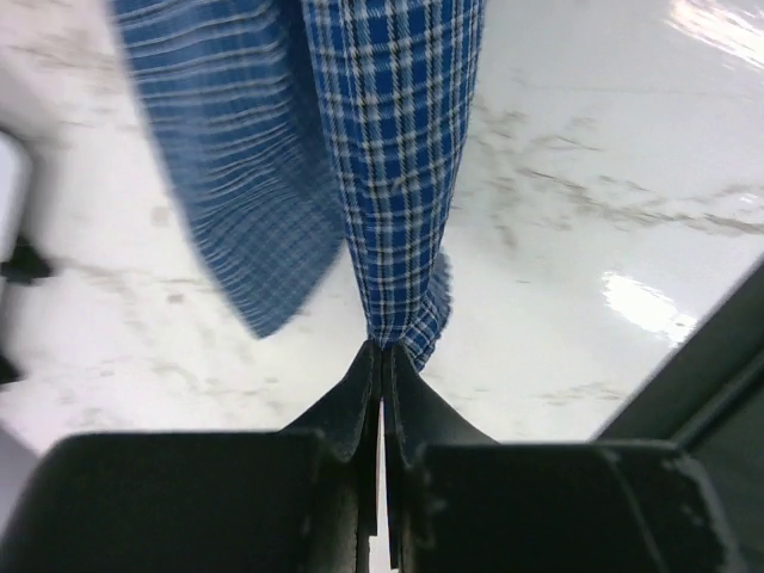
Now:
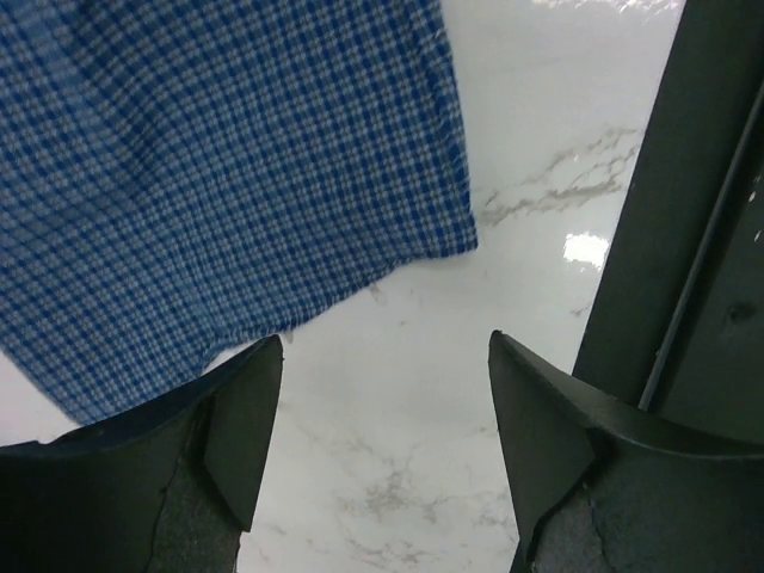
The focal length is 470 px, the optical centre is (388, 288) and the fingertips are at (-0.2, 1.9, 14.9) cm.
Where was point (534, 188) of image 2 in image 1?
[696, 206]
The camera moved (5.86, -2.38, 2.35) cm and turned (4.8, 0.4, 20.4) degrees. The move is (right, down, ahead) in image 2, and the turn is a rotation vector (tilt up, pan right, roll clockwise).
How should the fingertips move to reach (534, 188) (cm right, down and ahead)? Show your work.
Same point in image 1: (696, 206)
Lens distortion: small
With the camera's turn undone = (696, 206) rotated by (-4.8, -0.4, -20.4) degrees = (645, 147)
Disparity in x = 645 - 534 = 111 px
Pixels from centre = 645 - 388 = 257 px
Depth = (focal length × move right - pixels from centre × move ahead) / disparity = (470 × 5.86 - 257 × 2.35) / 111 = (2754.2 - 603.95) / 111 = 2150.25 / 111 = 19.4 cm
Right of the camera = (x - centre x) × depth / focal length = (534 - 388) × 19.4 / 470 = 6.0 cm
Down from the camera = (y - centre y) × depth / focal length = (188 - 288) × 19.4 / 470 = -4.1 cm
Offset = (right, down, depth) - fingertips = (6.0, -4.1, 19.4) - (-0.2, 1.9, 14.9) = (6.2, -6.0, 4.5) cm
Would closing now pinch that exact spot? no
